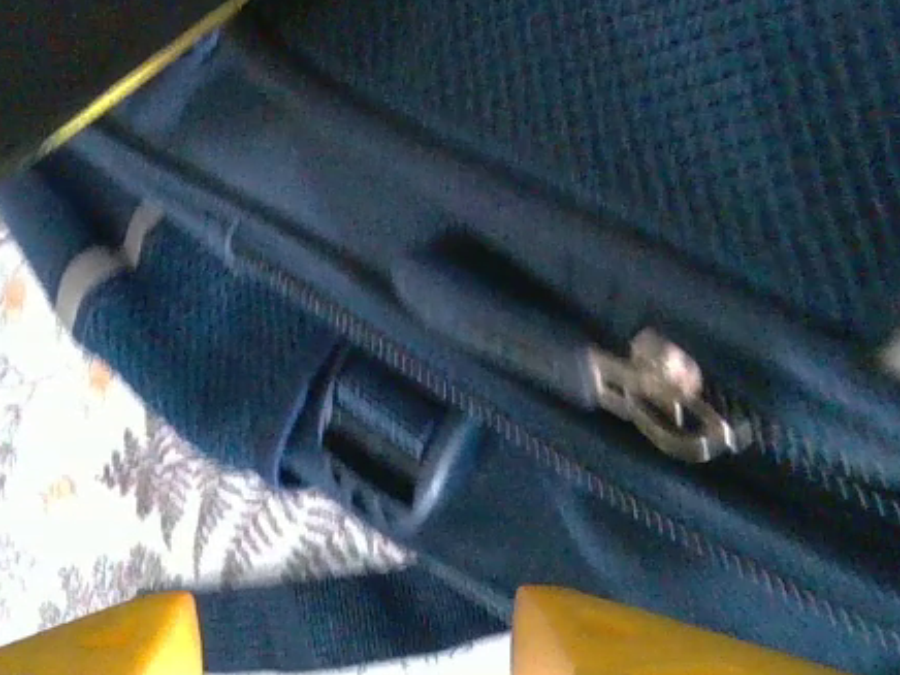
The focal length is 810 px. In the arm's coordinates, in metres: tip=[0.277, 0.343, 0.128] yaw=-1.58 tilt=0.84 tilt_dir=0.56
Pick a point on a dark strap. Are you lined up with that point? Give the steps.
Dark strap: pixel (341, 628)
Going straight down, the gripper lands at: (596, 575)
Gap right in the image ~ -0.068 m
Gap up in the image ~ -0.015 m
Image right, in the arm's axes = (cos(yaw), sin(yaw)) = (cos(-1.58), sin(-1.58)) = (-0.009, -1.000)
Image up, in the arm's axes = (-sin(yaw), cos(yaw)) = (1.000, -0.009)
Move = gap right * image right + gap up * image up = -0.068 * (-0.009, -1.000) + (-0.015) * (1.000, -0.009) = (-0.014, 0.068) m
Goal = tip + move = (0.277, 0.343) + (-0.014, 0.068) = (0.263, 0.411) m
Distance to move = sqrt((-0.014)**2 + 0.068**2) = 0.069 m
Lined up (within 0.02 m)? 0.069 >= 0.02, so no
